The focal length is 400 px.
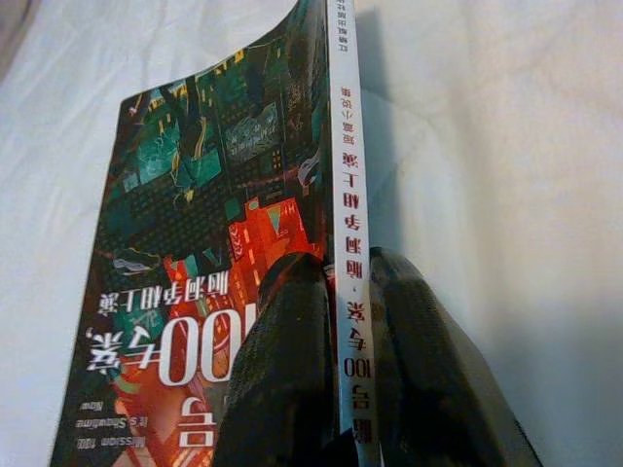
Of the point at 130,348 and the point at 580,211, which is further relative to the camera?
the point at 130,348

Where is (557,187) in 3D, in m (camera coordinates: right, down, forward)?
(0.069, -0.012, 0.110)

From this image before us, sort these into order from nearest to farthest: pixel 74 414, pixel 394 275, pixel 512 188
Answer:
pixel 394 275 → pixel 512 188 → pixel 74 414

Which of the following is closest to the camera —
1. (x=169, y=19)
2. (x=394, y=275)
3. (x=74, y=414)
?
(x=394, y=275)

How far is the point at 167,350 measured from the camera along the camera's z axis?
14.3 centimetres

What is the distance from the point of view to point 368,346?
8.5 cm

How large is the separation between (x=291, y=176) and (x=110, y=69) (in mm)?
203

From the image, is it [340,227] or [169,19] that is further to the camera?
[169,19]

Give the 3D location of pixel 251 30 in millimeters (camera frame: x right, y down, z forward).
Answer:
(-30, -101, 201)

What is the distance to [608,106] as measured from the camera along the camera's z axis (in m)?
0.11

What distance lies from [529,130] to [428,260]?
0.171 feet

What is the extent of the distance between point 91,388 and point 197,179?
9.0cm

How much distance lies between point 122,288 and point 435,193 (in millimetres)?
128

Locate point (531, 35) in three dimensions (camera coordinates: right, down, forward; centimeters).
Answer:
(7.4, -6.6, 13.3)

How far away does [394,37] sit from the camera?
0.504 ft

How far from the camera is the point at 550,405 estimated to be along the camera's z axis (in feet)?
0.30

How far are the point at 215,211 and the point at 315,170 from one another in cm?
4.7

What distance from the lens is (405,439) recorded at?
0.07 m

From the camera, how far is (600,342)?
92mm

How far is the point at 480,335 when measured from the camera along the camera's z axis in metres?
0.10

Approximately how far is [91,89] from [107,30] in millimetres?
63

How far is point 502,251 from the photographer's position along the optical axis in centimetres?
10.8

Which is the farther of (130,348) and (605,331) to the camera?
(130,348)
